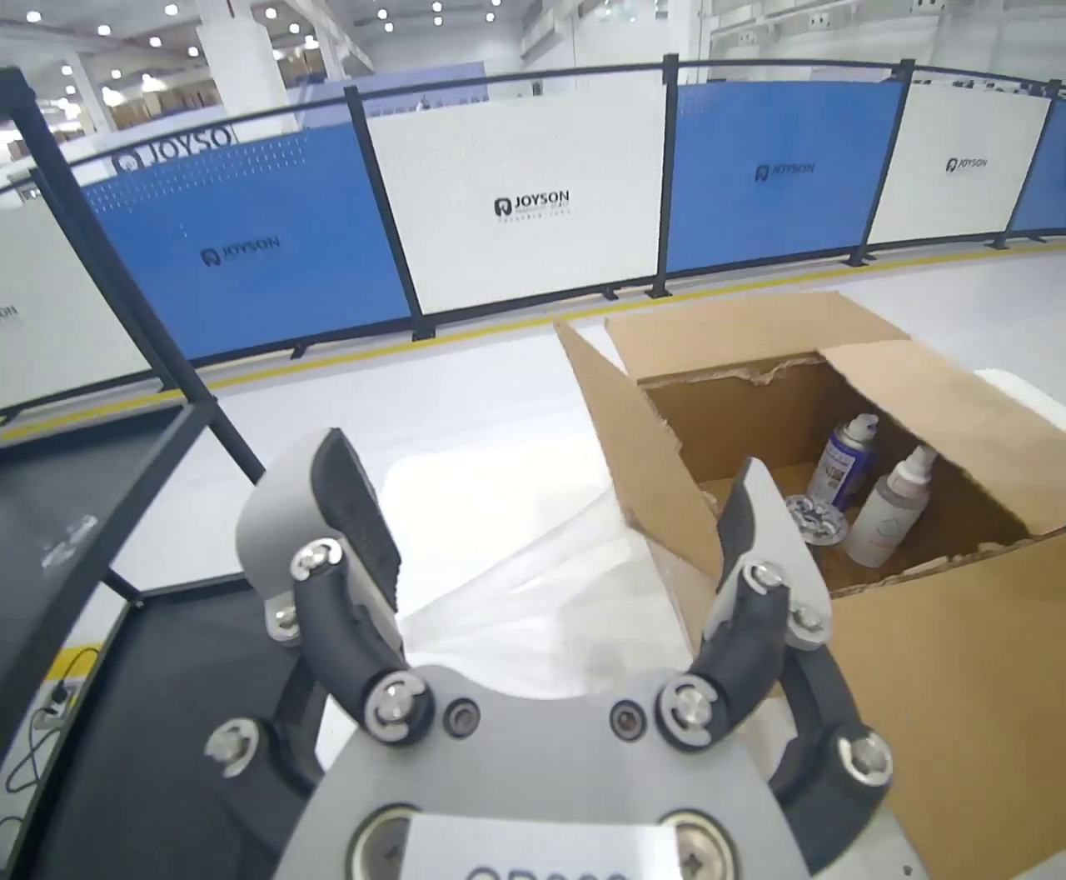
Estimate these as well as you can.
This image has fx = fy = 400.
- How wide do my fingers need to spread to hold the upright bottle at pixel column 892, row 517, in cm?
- Probably around 4.1 centimetres.
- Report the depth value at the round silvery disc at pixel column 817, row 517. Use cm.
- The depth is 35.3 centimetres.
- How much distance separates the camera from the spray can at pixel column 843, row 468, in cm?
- It's 37.9 centimetres away.
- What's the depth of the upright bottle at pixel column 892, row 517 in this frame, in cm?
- Its depth is about 32.2 centimetres.
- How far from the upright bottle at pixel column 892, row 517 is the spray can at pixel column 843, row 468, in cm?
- Just about 6.8 centimetres.
